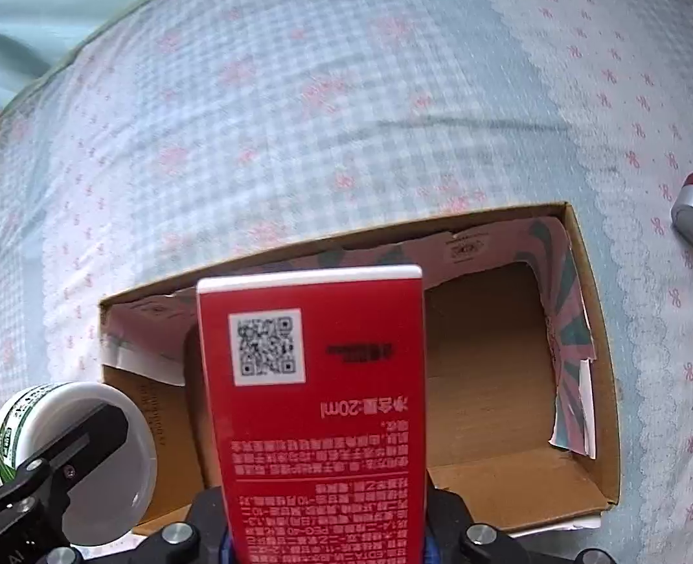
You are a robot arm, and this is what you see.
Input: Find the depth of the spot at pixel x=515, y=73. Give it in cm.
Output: About 30.5 centimetres
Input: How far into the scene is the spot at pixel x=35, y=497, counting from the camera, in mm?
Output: About 71 millimetres
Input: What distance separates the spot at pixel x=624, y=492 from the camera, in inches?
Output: About 8.7 inches
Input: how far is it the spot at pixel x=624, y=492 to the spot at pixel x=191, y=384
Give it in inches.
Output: About 14.9 inches
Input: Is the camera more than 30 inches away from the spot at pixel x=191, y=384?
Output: No
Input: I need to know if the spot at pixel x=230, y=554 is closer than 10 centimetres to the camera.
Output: Yes
